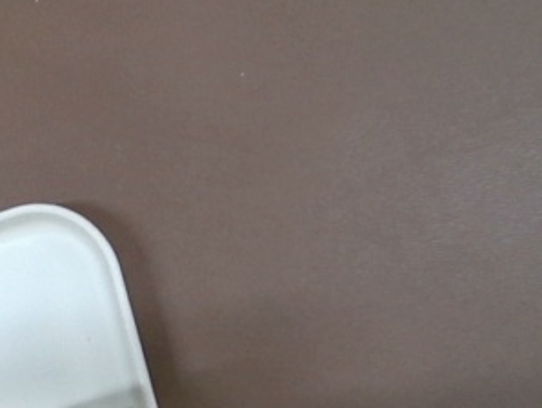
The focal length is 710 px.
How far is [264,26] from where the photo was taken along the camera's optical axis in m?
0.275

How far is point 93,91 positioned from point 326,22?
0.298ft

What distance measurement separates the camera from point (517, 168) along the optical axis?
265mm

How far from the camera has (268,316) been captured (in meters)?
0.263

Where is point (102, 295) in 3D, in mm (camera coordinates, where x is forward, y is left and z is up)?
(263, 64, -35)

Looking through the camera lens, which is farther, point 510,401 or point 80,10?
point 80,10

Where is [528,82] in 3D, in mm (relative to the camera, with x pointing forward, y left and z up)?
(268, -88, 41)

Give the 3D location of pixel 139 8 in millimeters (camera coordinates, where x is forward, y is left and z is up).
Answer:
(278, 51, 75)

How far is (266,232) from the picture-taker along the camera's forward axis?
0.873 feet

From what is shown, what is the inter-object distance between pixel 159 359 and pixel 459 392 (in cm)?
10.9

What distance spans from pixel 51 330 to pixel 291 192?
10.6cm

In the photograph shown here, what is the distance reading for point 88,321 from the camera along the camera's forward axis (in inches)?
10.32

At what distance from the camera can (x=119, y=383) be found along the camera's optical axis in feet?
0.850

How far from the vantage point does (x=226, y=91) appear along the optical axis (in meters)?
0.273

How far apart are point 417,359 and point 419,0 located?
12.8 cm

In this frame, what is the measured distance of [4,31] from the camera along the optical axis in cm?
27.9

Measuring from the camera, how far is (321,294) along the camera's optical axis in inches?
10.34

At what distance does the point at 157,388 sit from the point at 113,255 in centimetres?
5.4
